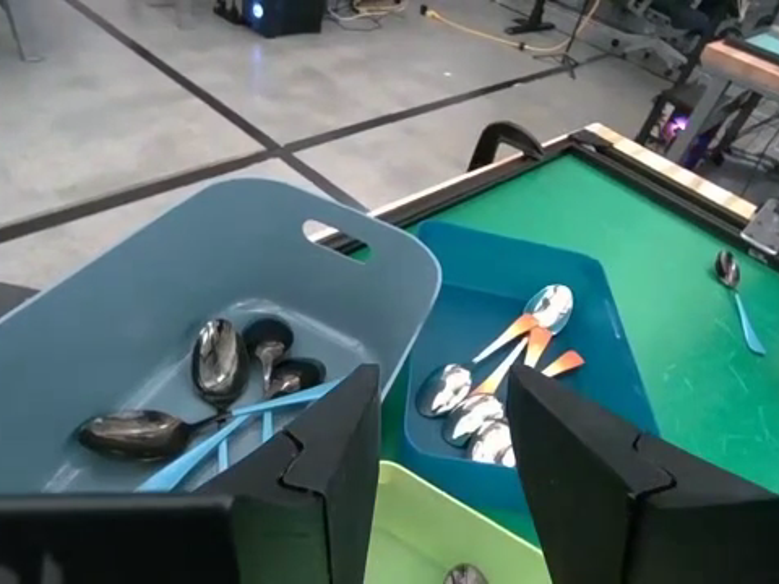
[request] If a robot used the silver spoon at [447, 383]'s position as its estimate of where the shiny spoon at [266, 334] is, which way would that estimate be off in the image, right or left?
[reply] Right.
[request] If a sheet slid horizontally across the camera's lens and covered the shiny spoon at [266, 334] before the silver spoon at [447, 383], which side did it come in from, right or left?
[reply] Left.
